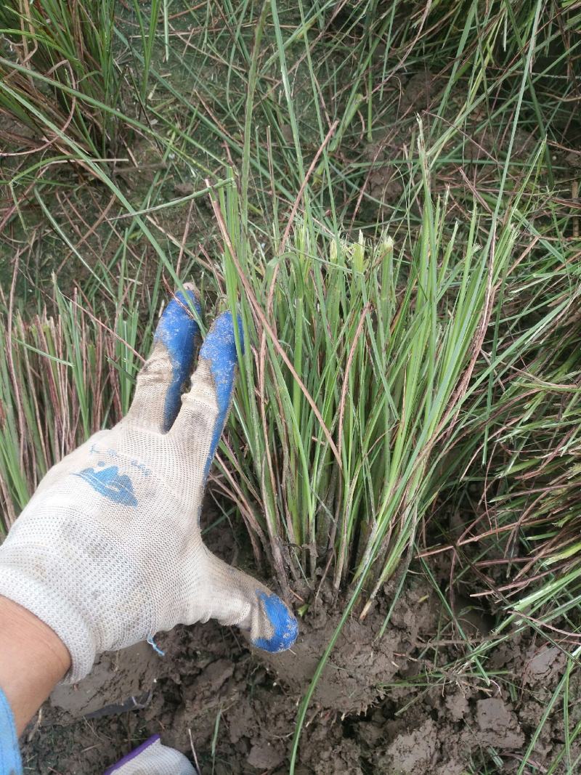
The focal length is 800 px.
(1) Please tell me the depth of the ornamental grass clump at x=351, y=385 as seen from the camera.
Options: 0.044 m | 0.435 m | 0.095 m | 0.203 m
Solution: 0.435 m
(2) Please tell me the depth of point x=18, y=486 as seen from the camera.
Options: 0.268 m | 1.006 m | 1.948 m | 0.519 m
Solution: 0.519 m
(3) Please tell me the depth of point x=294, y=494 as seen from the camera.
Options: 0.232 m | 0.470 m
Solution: 0.470 m
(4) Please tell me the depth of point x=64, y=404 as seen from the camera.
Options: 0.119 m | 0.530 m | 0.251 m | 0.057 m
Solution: 0.530 m
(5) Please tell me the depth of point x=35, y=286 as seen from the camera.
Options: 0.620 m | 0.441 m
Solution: 0.620 m
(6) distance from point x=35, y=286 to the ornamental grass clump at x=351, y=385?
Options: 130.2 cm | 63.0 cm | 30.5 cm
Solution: 30.5 cm
